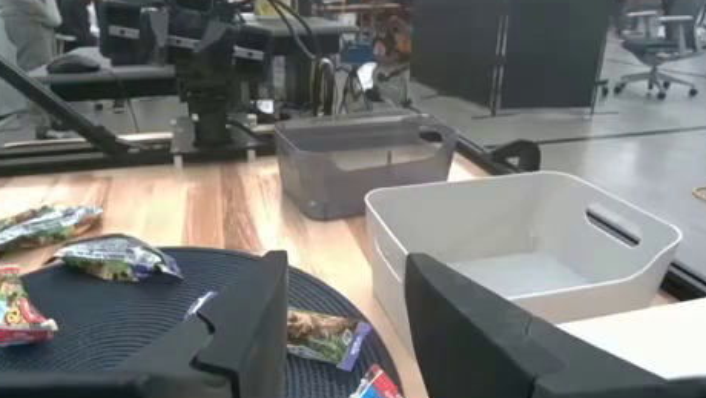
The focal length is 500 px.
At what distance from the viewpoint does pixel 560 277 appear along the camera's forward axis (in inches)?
17.61

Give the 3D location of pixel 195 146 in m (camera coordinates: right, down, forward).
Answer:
(-0.234, -0.077, 0.715)

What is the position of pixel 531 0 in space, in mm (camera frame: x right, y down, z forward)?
(1244, -1393, 3573)

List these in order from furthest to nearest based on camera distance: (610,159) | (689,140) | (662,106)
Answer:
1. (662,106)
2. (689,140)
3. (610,159)

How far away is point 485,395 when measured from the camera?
0.239ft

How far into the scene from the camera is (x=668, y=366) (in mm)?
280

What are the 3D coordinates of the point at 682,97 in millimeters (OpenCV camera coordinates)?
(2617, -816, 4211)

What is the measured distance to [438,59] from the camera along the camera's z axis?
4035 millimetres

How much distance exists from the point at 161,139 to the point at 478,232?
1.770 feet

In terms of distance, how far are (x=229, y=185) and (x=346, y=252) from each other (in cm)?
22.8

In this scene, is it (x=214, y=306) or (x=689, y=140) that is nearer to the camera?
(x=214, y=306)

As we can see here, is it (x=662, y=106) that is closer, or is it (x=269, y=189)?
(x=269, y=189)

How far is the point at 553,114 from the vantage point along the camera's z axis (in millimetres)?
3960

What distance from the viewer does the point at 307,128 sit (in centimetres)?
65.4

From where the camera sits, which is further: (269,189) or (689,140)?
(689,140)

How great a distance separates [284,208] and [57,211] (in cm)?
24.7

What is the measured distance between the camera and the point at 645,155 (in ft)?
10.891

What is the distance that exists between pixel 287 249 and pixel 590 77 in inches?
151.35

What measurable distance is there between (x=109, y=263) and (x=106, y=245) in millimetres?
19

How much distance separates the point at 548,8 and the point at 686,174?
56.16 inches

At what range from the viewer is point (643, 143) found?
3.531 m

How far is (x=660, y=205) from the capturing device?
2676mm

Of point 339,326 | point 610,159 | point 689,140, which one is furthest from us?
point 689,140
